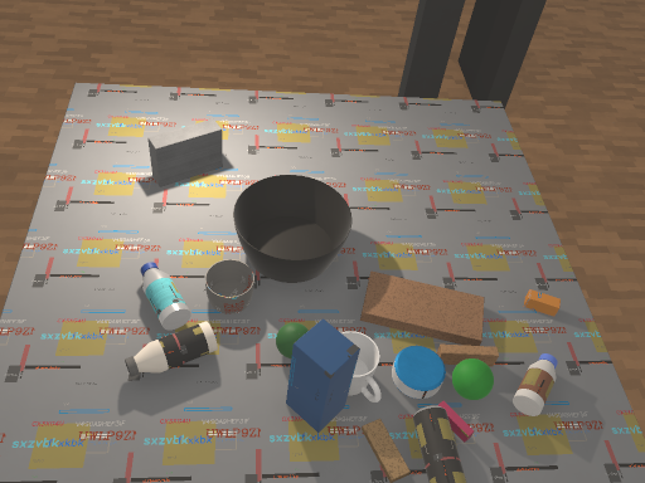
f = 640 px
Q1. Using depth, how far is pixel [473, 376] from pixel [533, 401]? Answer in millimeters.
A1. 105 millimeters

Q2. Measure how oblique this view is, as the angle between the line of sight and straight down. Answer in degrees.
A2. 42 deg

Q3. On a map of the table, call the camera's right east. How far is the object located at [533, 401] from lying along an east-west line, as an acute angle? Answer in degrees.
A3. 57 deg

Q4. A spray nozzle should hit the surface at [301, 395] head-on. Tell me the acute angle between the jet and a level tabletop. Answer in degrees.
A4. 0 deg

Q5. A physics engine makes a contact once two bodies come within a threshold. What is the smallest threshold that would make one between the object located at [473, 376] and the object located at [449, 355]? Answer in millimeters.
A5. 13 millimeters

